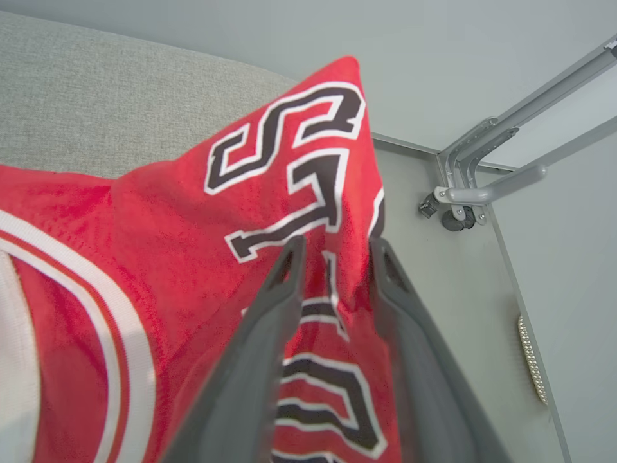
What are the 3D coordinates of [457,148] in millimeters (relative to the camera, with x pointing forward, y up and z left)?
(784, 218, -392)

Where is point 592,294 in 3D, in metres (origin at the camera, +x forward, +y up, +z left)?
(0.602, -0.137, -0.609)

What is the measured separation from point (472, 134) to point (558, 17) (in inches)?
11.41

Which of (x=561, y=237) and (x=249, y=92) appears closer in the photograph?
(x=249, y=92)

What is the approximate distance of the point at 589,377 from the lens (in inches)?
22.25

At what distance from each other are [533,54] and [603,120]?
31.8 cm

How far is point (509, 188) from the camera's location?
765 mm

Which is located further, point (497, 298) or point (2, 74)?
point (497, 298)

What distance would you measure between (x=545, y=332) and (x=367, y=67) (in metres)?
0.704

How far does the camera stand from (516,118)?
28.33 inches

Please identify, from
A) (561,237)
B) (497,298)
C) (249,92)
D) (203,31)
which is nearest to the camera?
(249,92)

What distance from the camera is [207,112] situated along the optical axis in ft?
0.810

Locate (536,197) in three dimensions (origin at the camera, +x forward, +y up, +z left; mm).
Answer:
(742, 89, -583)

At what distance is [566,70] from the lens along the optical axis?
60.6cm

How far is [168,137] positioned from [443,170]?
2.455ft

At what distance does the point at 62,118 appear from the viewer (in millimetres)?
199

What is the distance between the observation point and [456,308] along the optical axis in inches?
28.10

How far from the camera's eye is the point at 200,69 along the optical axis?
0.269 metres

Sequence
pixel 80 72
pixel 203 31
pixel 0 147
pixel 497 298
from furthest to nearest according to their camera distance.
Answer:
pixel 497 298 > pixel 203 31 > pixel 80 72 > pixel 0 147

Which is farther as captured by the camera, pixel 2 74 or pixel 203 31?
pixel 203 31

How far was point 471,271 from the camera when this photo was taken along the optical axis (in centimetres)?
77.0

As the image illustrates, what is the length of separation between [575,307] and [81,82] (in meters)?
0.877

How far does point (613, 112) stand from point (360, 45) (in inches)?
25.90
